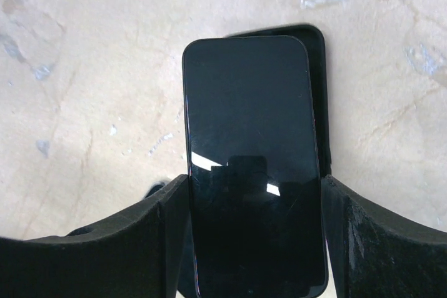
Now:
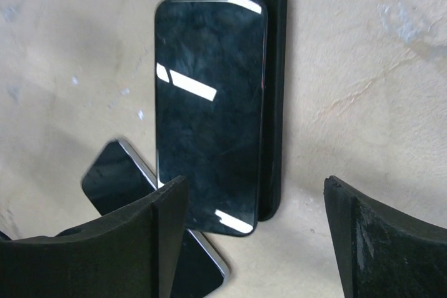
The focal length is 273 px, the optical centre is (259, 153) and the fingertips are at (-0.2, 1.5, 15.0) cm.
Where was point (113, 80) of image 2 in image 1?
[155, 126]
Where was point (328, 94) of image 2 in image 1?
[368, 122]
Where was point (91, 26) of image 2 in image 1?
[131, 79]
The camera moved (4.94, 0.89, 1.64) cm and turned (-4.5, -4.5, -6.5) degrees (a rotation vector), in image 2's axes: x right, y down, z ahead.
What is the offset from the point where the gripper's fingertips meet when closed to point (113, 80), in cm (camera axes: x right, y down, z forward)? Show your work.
Match in image 1: (155, 126)
Lens distortion: small
Corrected for the turn = (155, 126) rotated by (4.5, 4.5, 6.5) degrees = (183, 95)
Parallax in x = 183 - 113 = 70 px
Pixels from centre = 183 - 259 = -76 px
Depth = (focal length * move right - pixels from centre * move ahead) / parallax = (273 * 4.94 - (-76) * 1.64) / 70 = (1348.62 - (-124.64)) / 70 = 1473.26 / 70 = 21.0 cm
Right of the camera = (x - centre x) * depth / focal length = (113 - 259) * 21.0 / 273 = -11.2 cm
Down from the camera = (y - centre y) * depth / focal length = (80 - 153) * 21.0 / 273 = -5.6 cm
From the fingertips = (right, down, depth) - fingertips = (-11.2, -5.6, 21.0) - (-0.2, 1.5, 15.0) = (-11.0, -7.1, 6.0) cm
Between the fingers? no
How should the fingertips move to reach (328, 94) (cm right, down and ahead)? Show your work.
Match in image 1: (368, 122)
Lens distortion: small
Corrected for the turn = (368, 122) rotated by (4.5, 4.5, 6.5) degrees = (399, 113)
Parallax in x = 399 - 328 = 71 px
Pixels from centre = 399 - 259 = 140 px
Depth = (focal length * move right - pixels from centre * move ahead) / parallax = (273 * 4.94 - 140 * 1.64) / 71 = (1348.62 - 229.6) / 71 = 1119.02 / 71 = 15.8 cm
Right of the camera = (x - centre x) * depth / focal length = (328 - 259) * 15.8 / 273 = 4.0 cm
Down from the camera = (y - centre y) * depth / focal length = (94 - 153) * 15.8 / 273 = -3.4 cm
From the fingertips = (right, down, depth) - fingertips = (4.0, -3.4, 15.8) - (-0.2, 1.5, 15.0) = (4.2, -4.9, 0.8) cm
Between the fingers? no
